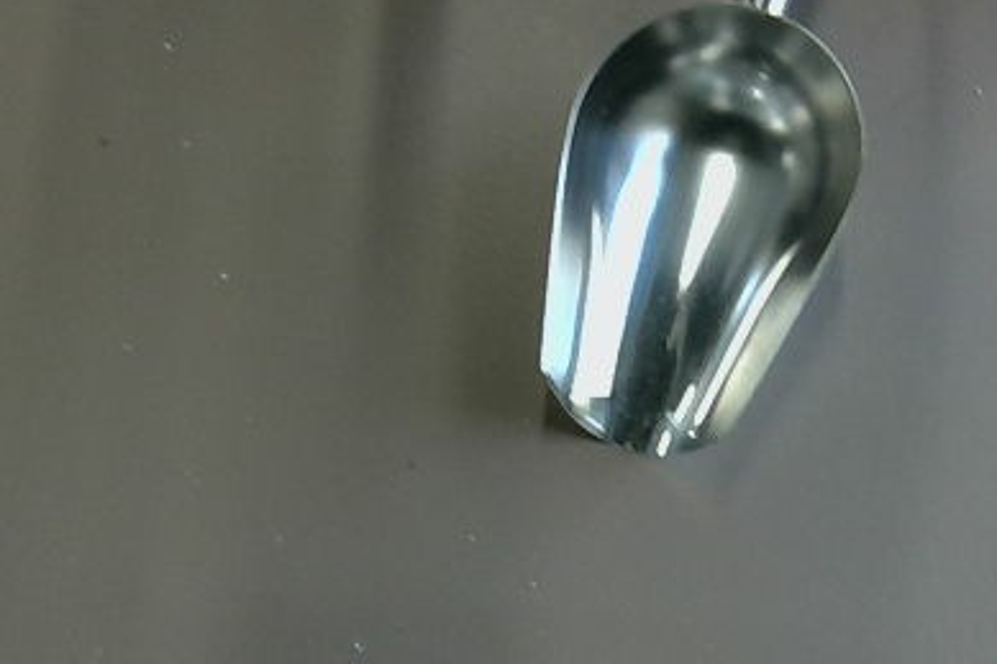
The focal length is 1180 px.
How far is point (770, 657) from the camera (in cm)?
39.5
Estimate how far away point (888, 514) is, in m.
0.40
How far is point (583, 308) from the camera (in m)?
0.40
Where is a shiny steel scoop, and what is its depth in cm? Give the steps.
Pixel: (708, 180)
Edges: (594, 75), (853, 187)
Span in the image = sqrt((853 - 594)**2 + (187 - 75)**2) = 282 px
Actual span ~ 9.3 cm
Distance = focal length * actual span / span in the image = 1180 * 9.3 / 282 = 38.9 cm
